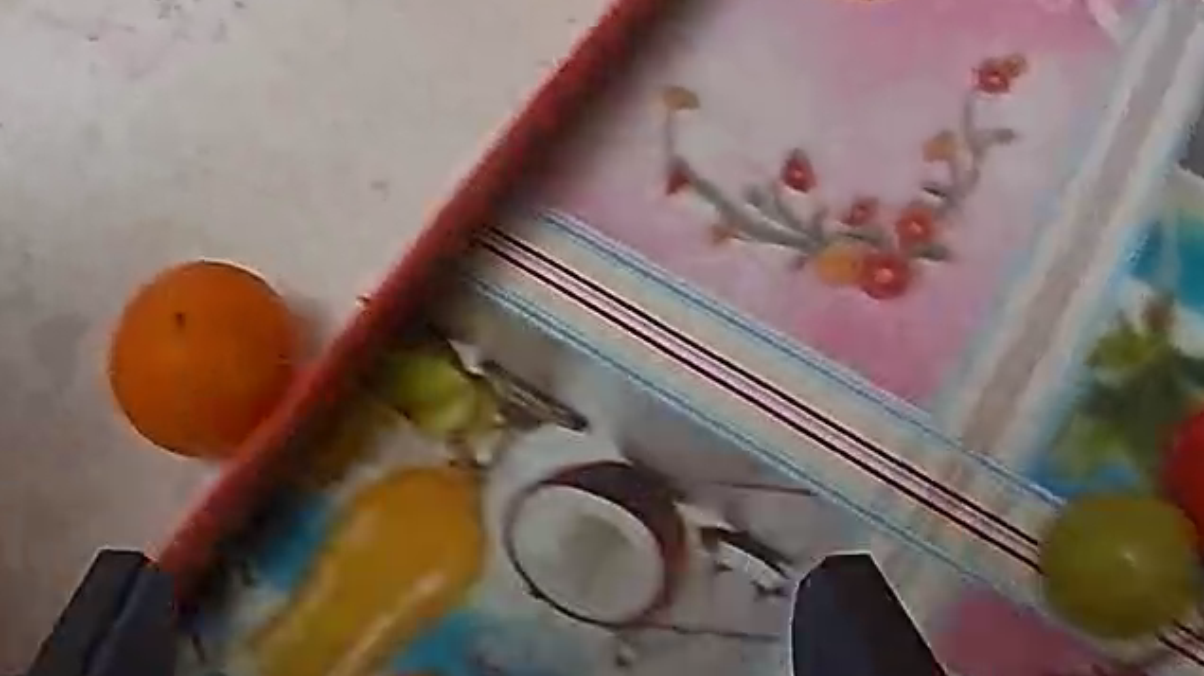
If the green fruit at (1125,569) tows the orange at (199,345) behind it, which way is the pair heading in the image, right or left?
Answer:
Right
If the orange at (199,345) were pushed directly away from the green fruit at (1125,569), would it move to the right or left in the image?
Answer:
Left
